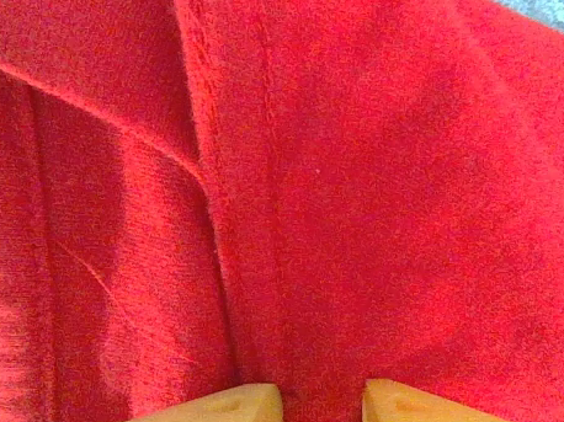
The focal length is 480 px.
Point (525, 340) — depth? Report lengths in meters. Tell me briefly.

Close to 0.087 m.

How far is point (85, 320) from me, looking through this camera? Report lengths in meters. Tell me briefly.

Close to 0.088 m.

How far off is point (122, 160) from whoever took this picture? Report lengths in meters. Answer in a sentence.

I'd estimate 0.084 m.

